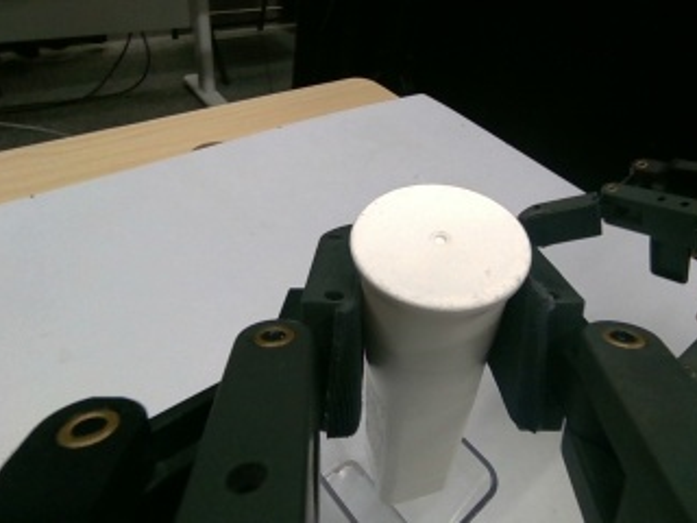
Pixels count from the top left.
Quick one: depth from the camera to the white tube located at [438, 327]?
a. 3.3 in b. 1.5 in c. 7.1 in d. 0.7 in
a.
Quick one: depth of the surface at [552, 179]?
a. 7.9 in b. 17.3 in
b.
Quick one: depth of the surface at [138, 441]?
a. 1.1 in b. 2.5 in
b.
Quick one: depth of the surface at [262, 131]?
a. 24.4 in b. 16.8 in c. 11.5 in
b.
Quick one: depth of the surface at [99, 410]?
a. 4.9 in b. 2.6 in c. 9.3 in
b.
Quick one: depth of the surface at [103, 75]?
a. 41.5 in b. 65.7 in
b.
